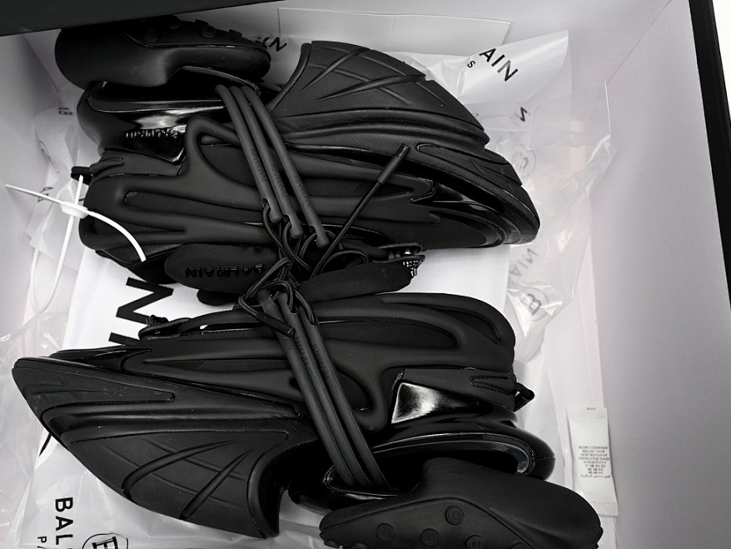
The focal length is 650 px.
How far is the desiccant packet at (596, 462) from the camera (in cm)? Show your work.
Edge pixels: (588, 407), (601, 516)
Physical span ≈ 7.0 cm
Span in pixels = √((601 − 588)² + (516 − 407)²) = 110 px
Depth = focal length × physical span / span in pixels = 650 × 7.0 / 110 = 41.4 cm
